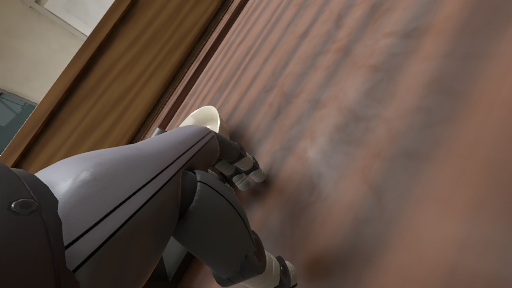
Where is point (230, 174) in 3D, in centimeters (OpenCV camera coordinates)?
(-2.6, 3.2, 19.0)

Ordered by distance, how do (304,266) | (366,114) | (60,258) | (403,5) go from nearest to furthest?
(60,258)
(304,266)
(366,114)
(403,5)

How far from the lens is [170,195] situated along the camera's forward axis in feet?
0.198

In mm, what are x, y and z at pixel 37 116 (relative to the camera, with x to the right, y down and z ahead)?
(-848, -107, 712)

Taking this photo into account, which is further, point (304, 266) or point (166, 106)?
point (166, 106)

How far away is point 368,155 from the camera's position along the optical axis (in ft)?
0.466

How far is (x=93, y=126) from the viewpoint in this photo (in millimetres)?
848

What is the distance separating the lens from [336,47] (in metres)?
0.220

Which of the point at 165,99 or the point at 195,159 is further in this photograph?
the point at 165,99

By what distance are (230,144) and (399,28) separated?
19.5cm

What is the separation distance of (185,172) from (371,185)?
12.6 centimetres

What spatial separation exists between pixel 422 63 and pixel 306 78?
0.110 metres

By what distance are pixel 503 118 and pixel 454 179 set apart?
4.4 centimetres

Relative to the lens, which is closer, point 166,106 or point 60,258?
point 60,258

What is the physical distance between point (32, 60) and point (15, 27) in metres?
0.456

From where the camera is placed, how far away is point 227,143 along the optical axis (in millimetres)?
144

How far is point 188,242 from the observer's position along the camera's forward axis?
72 millimetres

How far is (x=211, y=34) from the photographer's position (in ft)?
3.117

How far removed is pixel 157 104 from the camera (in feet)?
3.443

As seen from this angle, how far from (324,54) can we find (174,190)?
237mm

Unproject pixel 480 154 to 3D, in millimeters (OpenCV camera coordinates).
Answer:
(127, 6, 104)

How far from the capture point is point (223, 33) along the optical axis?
2.910 feet

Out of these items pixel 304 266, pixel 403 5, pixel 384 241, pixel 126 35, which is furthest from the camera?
pixel 126 35
